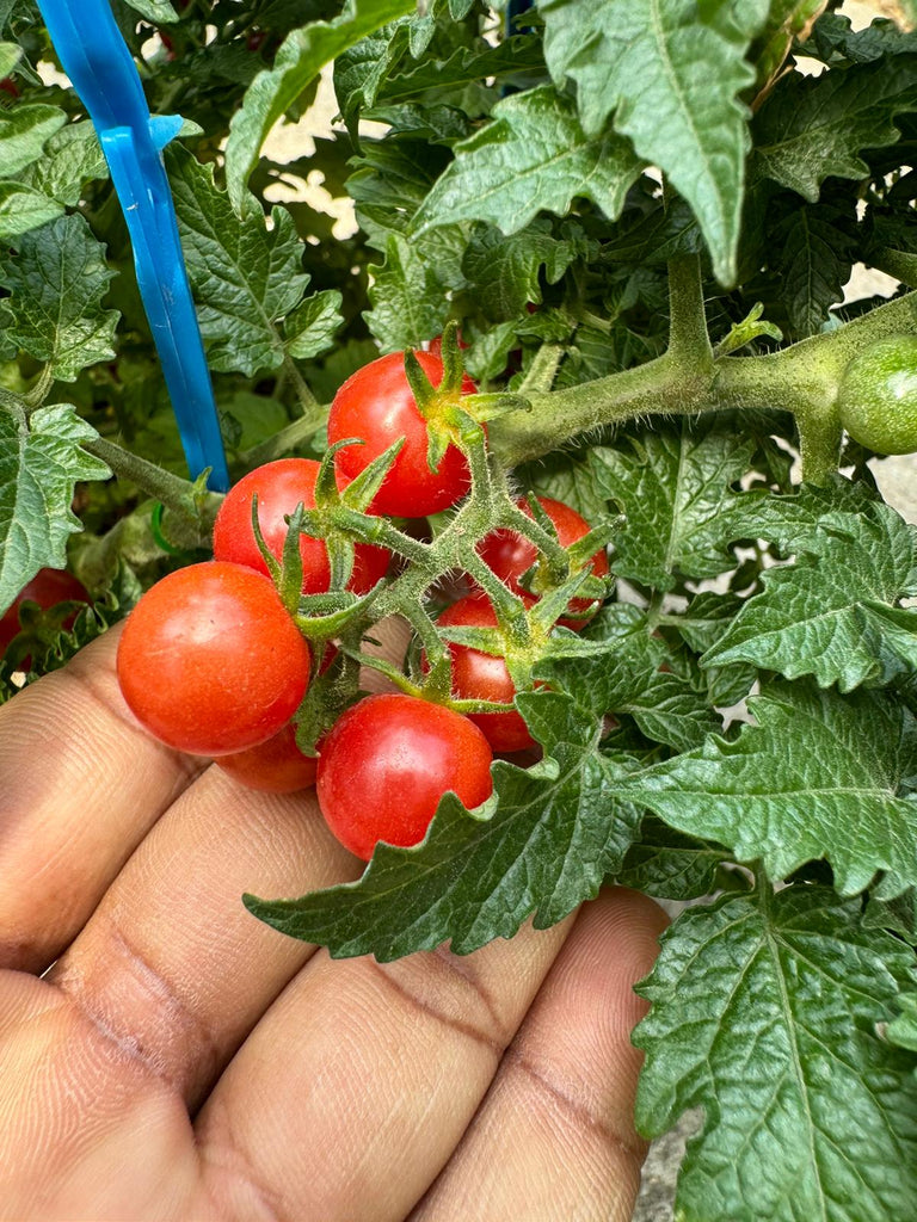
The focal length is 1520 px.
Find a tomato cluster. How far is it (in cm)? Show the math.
Position in the image: (268, 667)
Edge pixels: (268, 788), (441, 359)
Apparent size = sqrt((441 - 268)^2 + (788 - 359)^2) = 463 px
Actual size: about 5.3 cm
Depth = focal length * actual size / apparent size = 1520 * 5.3 / 463 = 17.4 cm
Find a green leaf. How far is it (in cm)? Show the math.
Position in the image: (482, 855)
Edge pixels: (293, 934), (626, 766)
Apparent size = sqrt((626 - 293)^2 + (934 - 766)^2) = 373 px
Actual size: about 4.3 cm
Depth = focal length * actual size / apparent size = 1520 * 4.3 / 373 = 17.5 cm
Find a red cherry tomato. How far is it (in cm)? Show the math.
Position in the image: (213, 659)
Edge pixels: (179, 571), (245, 750)
Apparent size = sqrt((245 - 179)^2 + (750 - 571)^2) = 191 px
Actual size: about 2.1 cm
Depth = focal length * actual size / apparent size = 1520 * 2.1 / 191 = 16.7 cm
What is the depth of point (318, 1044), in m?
0.201
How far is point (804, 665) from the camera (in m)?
0.169
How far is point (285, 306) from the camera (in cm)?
20.7
